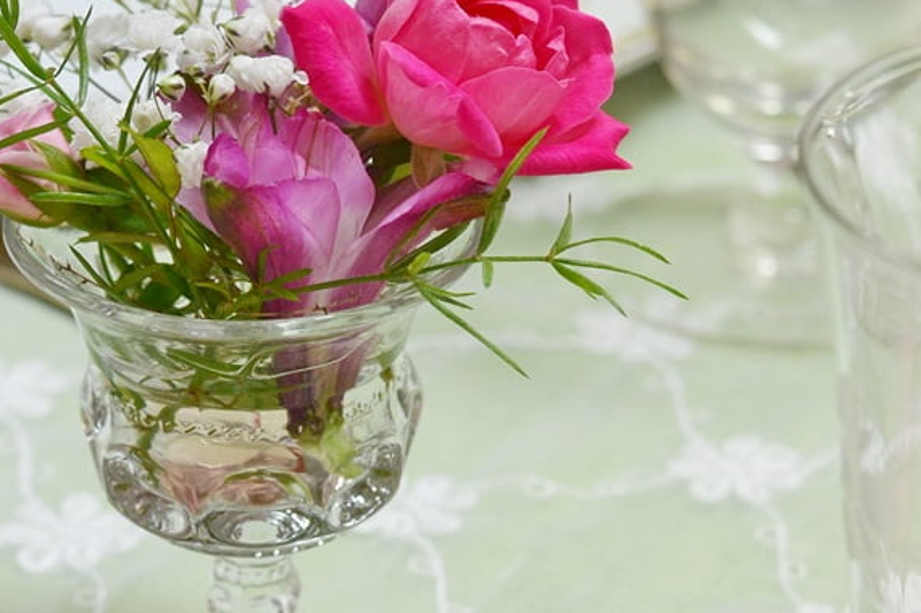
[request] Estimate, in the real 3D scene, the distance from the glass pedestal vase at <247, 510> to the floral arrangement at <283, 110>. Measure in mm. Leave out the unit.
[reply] 84
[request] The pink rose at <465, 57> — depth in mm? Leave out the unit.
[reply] 592
